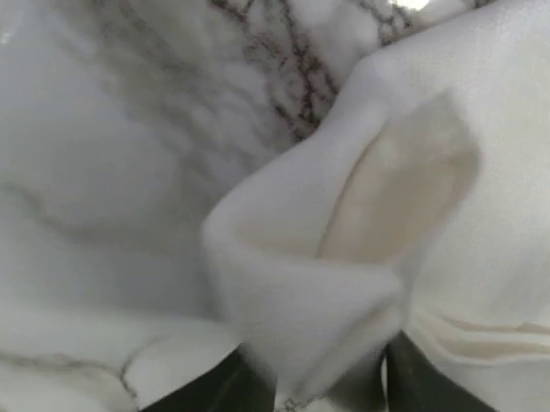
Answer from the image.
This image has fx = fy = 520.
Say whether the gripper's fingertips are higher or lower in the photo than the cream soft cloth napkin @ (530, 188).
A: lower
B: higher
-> A
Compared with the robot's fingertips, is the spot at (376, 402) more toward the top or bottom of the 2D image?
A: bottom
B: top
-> A
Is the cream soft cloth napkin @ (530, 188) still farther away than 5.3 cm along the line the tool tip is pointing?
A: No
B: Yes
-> A
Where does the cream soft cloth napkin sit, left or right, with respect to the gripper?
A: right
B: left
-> A
